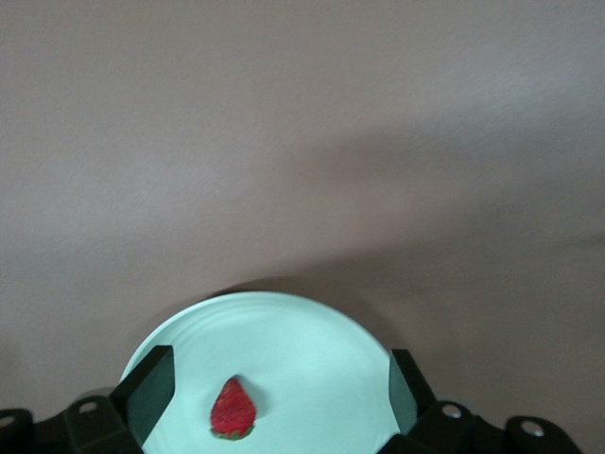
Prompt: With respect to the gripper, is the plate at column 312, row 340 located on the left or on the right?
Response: right

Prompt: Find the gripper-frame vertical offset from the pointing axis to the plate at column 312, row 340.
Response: down 2.1 cm

